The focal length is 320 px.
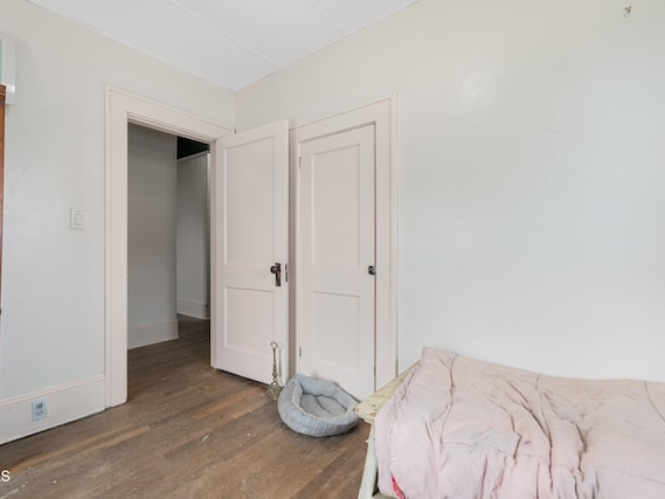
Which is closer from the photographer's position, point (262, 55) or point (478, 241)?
point (478, 241)

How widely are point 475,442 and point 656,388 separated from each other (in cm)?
84

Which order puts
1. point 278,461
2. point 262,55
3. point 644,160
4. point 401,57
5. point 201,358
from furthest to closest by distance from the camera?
point 201,358, point 262,55, point 401,57, point 278,461, point 644,160

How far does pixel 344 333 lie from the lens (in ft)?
7.38

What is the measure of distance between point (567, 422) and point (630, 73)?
1453 millimetres

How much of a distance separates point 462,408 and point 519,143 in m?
1.29

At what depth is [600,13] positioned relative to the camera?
4.77 feet

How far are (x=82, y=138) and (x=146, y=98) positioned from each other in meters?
0.56

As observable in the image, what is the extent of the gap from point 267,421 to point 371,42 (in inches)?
101

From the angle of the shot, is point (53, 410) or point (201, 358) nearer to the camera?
point (53, 410)

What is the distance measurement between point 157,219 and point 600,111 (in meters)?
3.91

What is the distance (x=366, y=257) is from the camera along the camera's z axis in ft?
6.97

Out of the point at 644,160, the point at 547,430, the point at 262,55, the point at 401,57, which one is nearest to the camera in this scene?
the point at 547,430

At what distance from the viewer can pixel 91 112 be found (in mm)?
2052

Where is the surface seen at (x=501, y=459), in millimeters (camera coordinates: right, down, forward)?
(500, 622, 958)

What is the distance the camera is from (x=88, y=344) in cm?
204

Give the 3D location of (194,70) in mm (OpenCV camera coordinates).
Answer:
(-1133, -1465, 2567)

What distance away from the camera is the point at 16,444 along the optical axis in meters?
1.70

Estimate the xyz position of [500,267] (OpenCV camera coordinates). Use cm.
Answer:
(87, 9, 169)

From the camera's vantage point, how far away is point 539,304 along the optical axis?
159 centimetres

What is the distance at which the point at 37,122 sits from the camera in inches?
72.0

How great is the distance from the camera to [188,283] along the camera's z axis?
502cm

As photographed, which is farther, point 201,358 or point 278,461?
point 201,358
